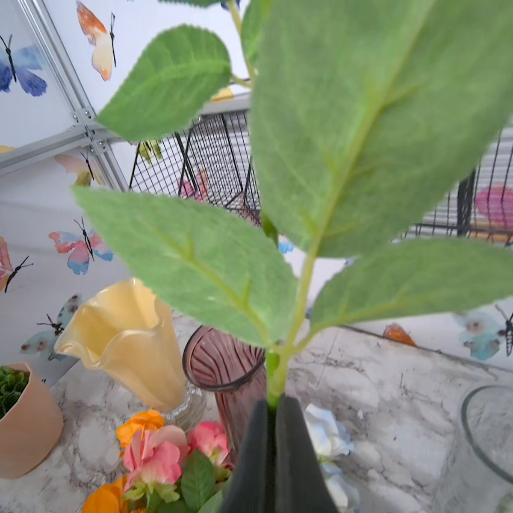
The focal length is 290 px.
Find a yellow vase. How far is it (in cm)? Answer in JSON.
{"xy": [144, 351], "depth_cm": 35.7}
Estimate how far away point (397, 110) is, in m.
0.052
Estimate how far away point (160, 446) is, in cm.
33.8
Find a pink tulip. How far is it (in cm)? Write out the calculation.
Location: (207, 437)
Edges: (193, 429), (228, 451)
Apparent span = sqrt((228 - 193)^2 + (451 - 429)^2) = 41 px
True span: about 5.4 cm
Depth = focal length * true span / apparent span = 290 * 5.4 / 41 = 38.2 cm
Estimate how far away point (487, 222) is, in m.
0.377
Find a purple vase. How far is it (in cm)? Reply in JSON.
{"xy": [224, 366], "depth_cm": 32.3}
